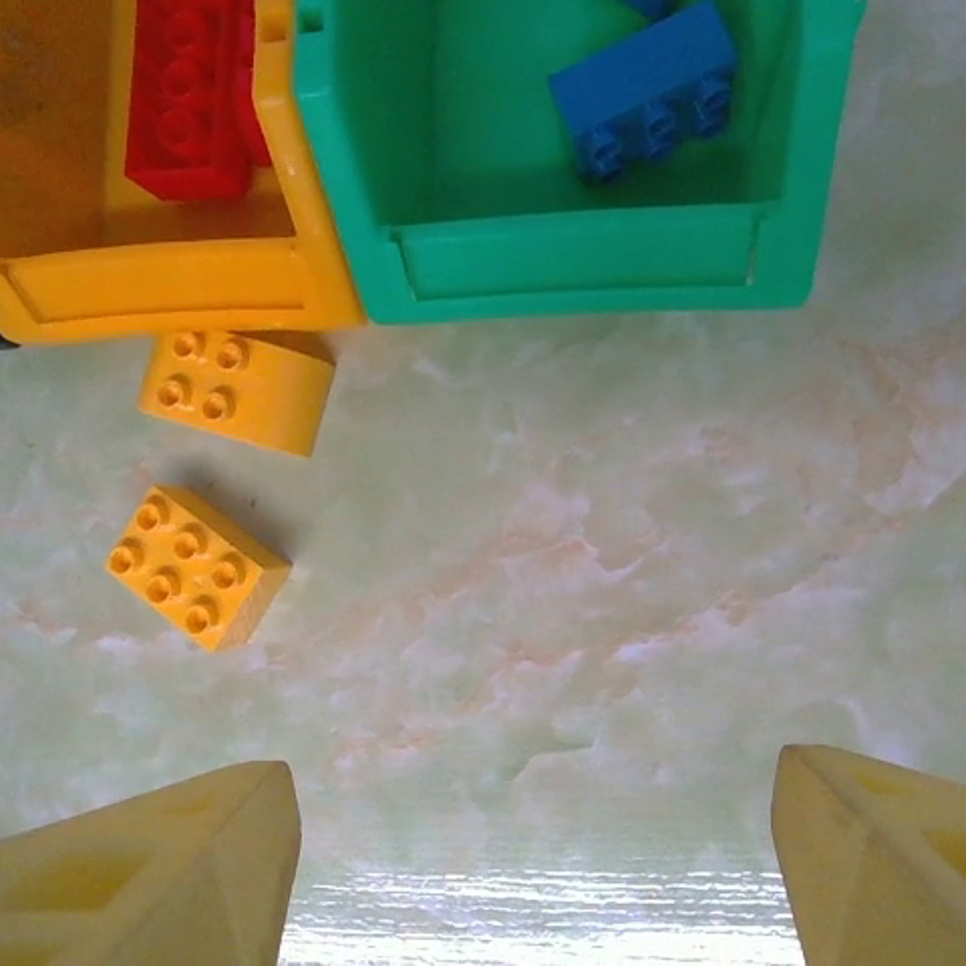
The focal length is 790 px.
Suppose the image is cut down the middle and the two halves trade places. Would the small yellow-orange lego at 184,558 then sit in the right-hand half? yes
If a robot told to pick up whichever of the blue brick at 655,91 or the small yellow-orange lego at 184,558 is on the left grabbed the wrong one, which did it grab? the blue brick
After a horizontal flip of this frame, like a selfie preview, where would the blue brick at 655,91 appear: left or right? left
Which of the blue brick at 655,91 or the small yellow-orange lego at 184,558 would a wiper moving downward from the image's top border reach sooner? the blue brick
